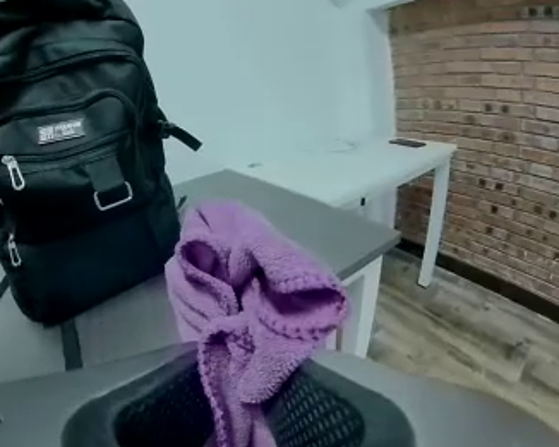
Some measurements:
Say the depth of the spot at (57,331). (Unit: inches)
12.1 inches

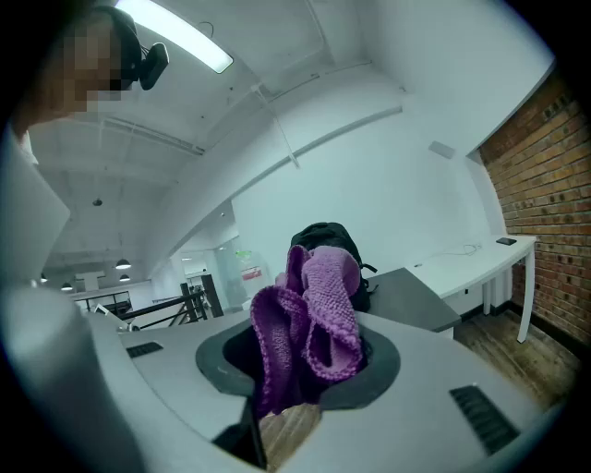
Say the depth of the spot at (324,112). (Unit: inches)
45.9 inches

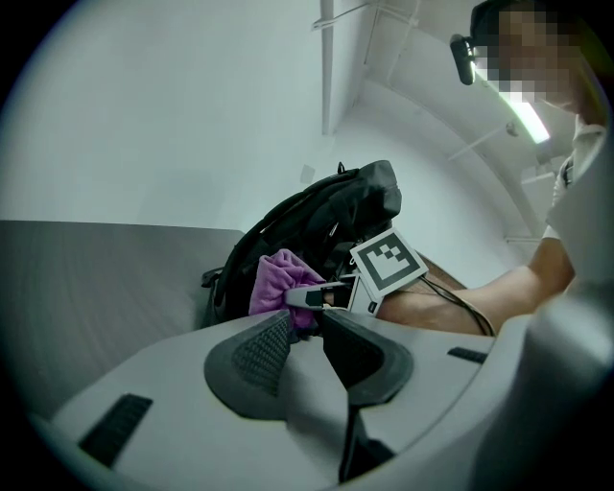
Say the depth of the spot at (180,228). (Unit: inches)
18.9 inches

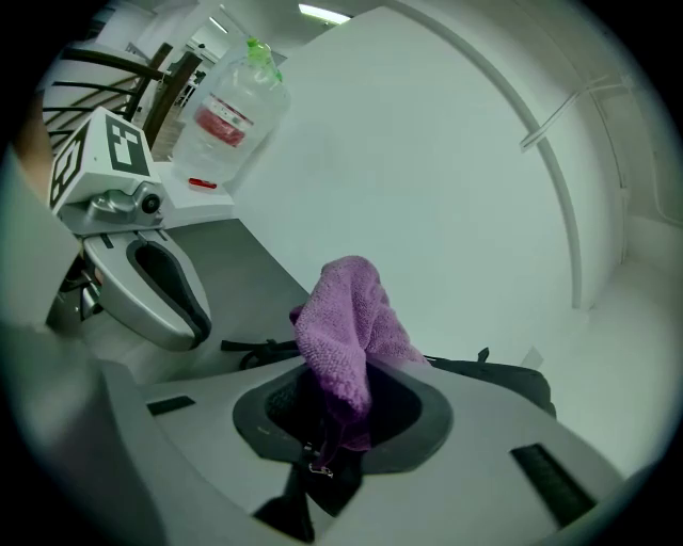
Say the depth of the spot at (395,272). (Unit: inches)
26.3 inches

